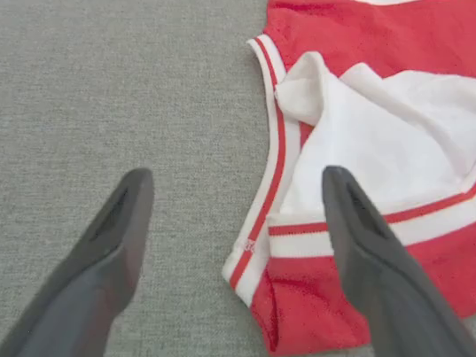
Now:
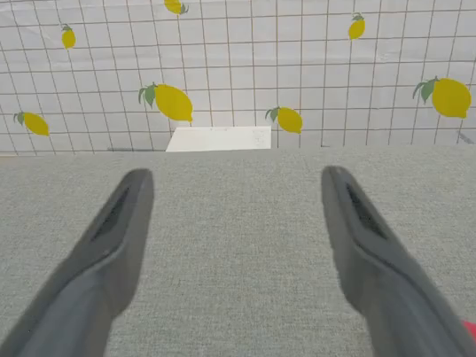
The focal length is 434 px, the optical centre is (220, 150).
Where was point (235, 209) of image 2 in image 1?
[149, 4]
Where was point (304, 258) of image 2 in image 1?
[220, 49]
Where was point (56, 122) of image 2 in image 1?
out of view
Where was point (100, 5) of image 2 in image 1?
out of view
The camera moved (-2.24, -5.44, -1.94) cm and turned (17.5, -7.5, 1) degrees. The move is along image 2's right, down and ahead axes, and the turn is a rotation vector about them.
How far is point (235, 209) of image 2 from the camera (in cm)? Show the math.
Match in image 1: (149, 4)
Lens distortion: small
With the camera's turn undone = (149, 4) rotated by (-17.5, 7.5, -1) degrees = (208, 143)
Disparity in y = 143 - 209 = -66 px
Pixels from centre = 143 - 150 = -7 px
Depth = (focal length · move down - pixels from centre · move ahead) / disparity = (434 · (-5.44) - (-7) · (-1.94)) / (-66) = (-2360.96 - 13.58) / (-66) = -2374.54 / (-66) = 36.0 cm
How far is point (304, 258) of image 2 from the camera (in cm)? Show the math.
Match in image 1: (220, 49)
Lens distortion: small
With the camera's turn undone = (220, 49) rotated by (-17.5, 7.5, -1) degrees = (276, 183)
Disparity in y = 183 - 258 = -75 px
Pixels from centre = 183 - 150 = 33 px
Depth = (focal length · move down - pixels from centre · move ahead) / disparity = (434 · (-5.44) - 33 · (-1.94)) / (-75) = (-2360.96 - (-64.02)) / (-75) = -2296.94 / (-75) = 30.6 cm
